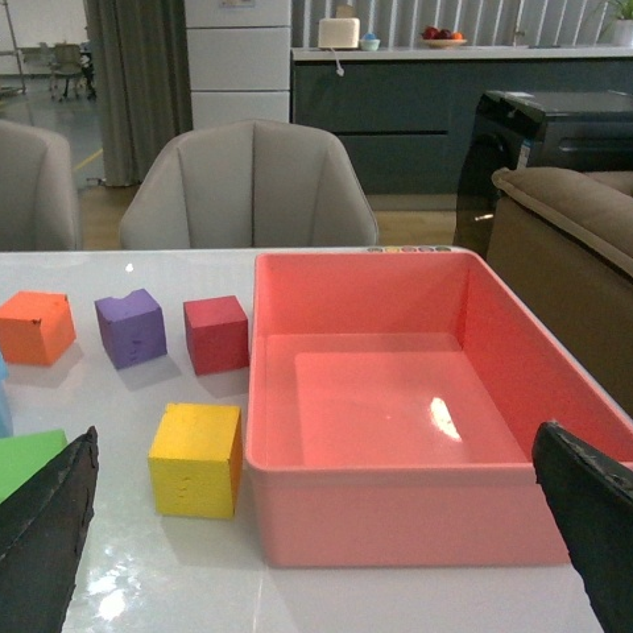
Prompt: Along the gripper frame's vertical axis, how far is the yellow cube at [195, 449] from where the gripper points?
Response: down: 7.9 inches

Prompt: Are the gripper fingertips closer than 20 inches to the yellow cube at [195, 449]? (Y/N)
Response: Y

